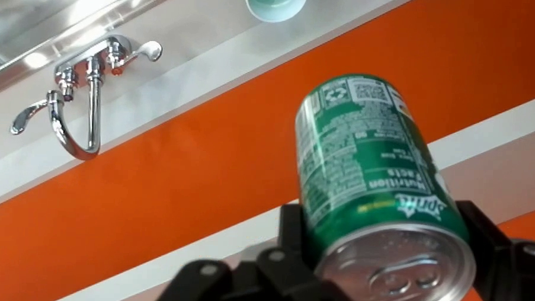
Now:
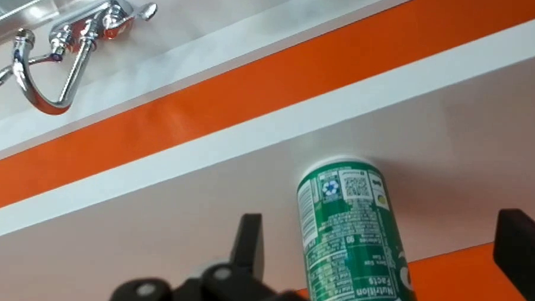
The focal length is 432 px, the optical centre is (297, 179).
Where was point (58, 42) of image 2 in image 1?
[65, 83]
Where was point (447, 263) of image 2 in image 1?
hidden
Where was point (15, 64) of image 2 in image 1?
[54, 122]
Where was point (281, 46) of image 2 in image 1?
[274, 64]
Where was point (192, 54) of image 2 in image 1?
[191, 76]
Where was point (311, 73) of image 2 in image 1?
[307, 89]
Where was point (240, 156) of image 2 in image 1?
hidden
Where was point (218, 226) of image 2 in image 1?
hidden
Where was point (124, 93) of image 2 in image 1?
[132, 120]
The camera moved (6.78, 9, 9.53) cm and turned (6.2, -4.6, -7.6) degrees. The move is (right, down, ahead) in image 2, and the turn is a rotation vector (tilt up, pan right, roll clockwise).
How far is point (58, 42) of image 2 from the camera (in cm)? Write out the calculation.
Match in image 1: (65, 83)
Lens distortion: small
Corrected for the turn = (65, 83) rotated by (-6.2, 4.6, 7.6) degrees = (123, 108)
Parallax in y = 108 − 42 = 66 px
Pixels from centre = 108 − 179 = -71 px
Depth = (focal length × move down − pixels from centre × move ahead) / parallax = (432 × 9 − (-71) × 9.53) / 66 = (3888 − (-676.63)) / 66 = 4564.63 / 66 = 69.2 cm
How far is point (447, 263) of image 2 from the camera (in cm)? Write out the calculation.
Match in image 1: hidden, so can't triangulate
Estimated depth ≈ 38.2 cm
